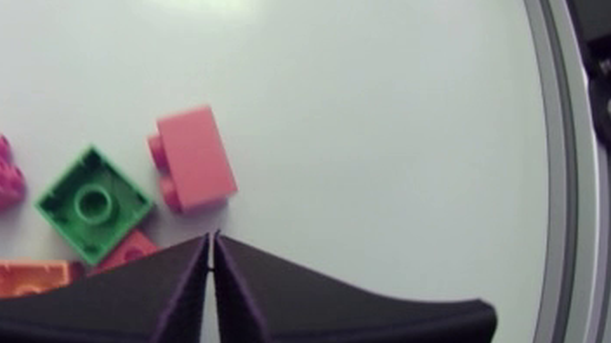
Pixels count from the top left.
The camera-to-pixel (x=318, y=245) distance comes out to 162 mm.
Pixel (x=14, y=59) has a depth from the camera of 137 mm.
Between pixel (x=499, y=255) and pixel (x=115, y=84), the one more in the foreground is pixel (x=115, y=84).
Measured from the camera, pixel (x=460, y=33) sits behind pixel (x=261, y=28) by 37 mm.
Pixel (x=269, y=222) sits 158 mm from the camera.
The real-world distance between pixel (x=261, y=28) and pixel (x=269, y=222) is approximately 88 mm.
